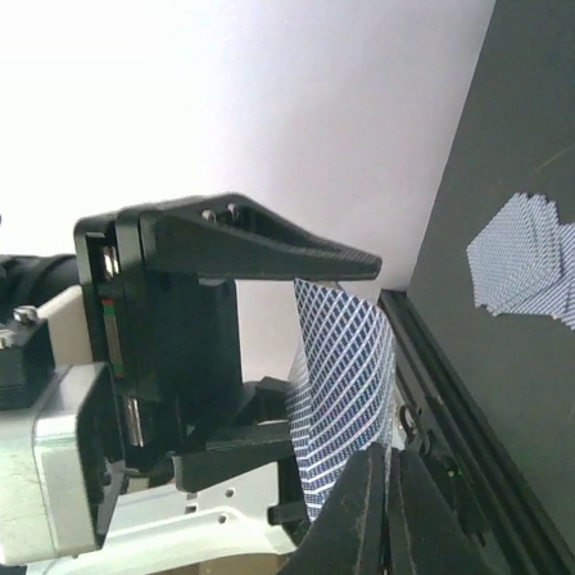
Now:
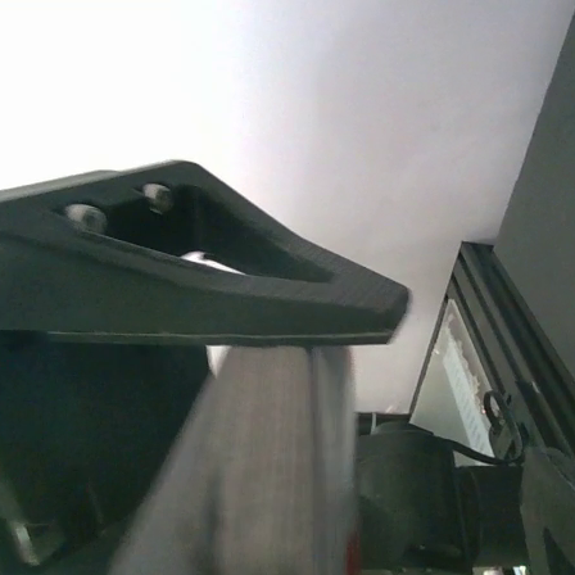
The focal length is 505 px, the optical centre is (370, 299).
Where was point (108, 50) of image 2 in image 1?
[83, 119]
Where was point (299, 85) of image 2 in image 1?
[247, 155]
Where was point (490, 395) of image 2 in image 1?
[405, 408]
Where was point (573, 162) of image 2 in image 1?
[462, 224]
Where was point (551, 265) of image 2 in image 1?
[448, 302]
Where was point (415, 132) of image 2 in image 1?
[342, 197]
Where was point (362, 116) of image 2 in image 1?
[299, 182]
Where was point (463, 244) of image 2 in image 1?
[383, 291]
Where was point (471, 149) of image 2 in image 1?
[388, 212]
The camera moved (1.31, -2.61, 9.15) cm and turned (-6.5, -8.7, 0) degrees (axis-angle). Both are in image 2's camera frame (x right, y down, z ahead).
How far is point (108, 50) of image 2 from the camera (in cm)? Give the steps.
In image 1: (83, 119)
Lens distortion: small
With the camera's turn undone = (83, 119) rotated by (6.5, 8.7, 0) degrees = (167, 67)
Parallax in x = 167 − 108 = 59 px
Pixels from centre = 167 − 370 = -203 px
Depth = (focal length × move right − pixels from centre × move ahead) ÷ parallax = (505 × 1.31 − (-203) × 9.15) ÷ 59 = (661.55 − (-1857.45)) ÷ 59 = 2519 ÷ 59 = 42.7 cm
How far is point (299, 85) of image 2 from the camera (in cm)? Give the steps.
In image 1: (247, 155)
Lens distortion: small
With the camera's turn undone = (247, 155) rotated by (6.5, 8.7, 0) degrees = (323, 95)
Parallax in x = 323 − 299 = 24 px
Pixels from centre = 323 − 370 = -47 px
Depth = (focal length × move right − pixels from centre × move ahead) ÷ parallax = (505 × 1.31 − (-47) × 9.15) ÷ 24 = (661.55 − (-430.05)) ÷ 24 = 1091.6 ÷ 24 = 45.5 cm
